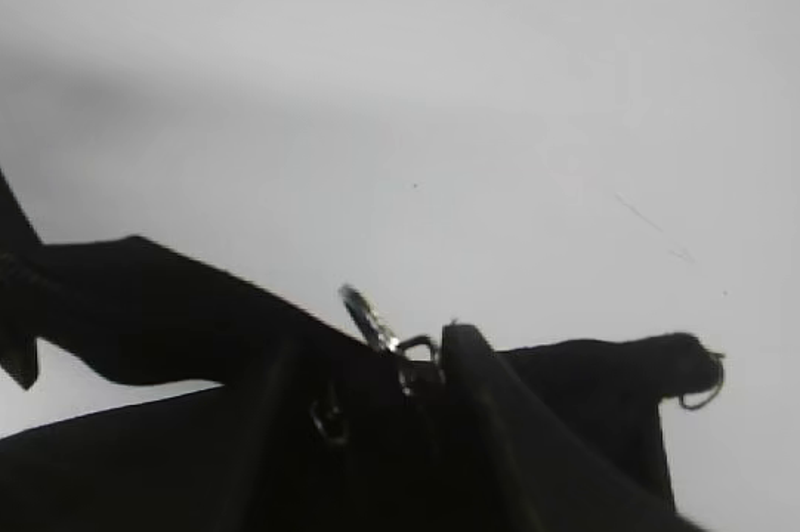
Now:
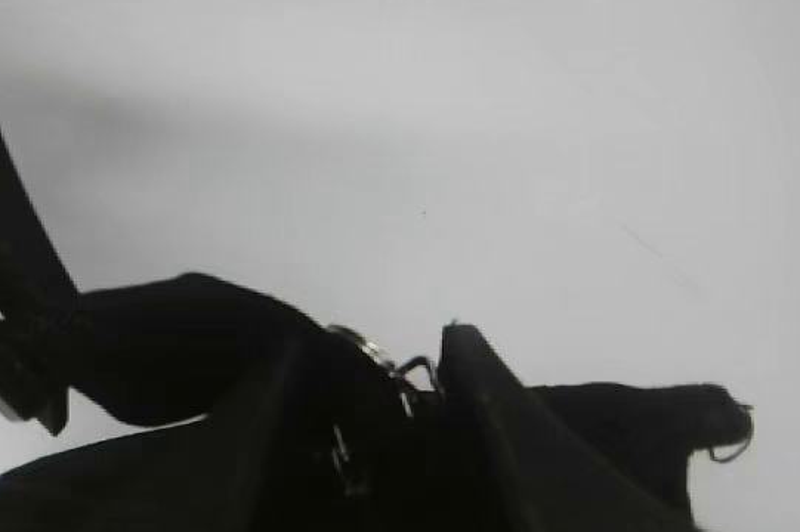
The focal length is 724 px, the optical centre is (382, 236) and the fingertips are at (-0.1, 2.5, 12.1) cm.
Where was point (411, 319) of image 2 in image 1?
[401, 287]
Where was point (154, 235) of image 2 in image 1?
[134, 204]
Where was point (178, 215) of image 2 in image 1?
[159, 184]
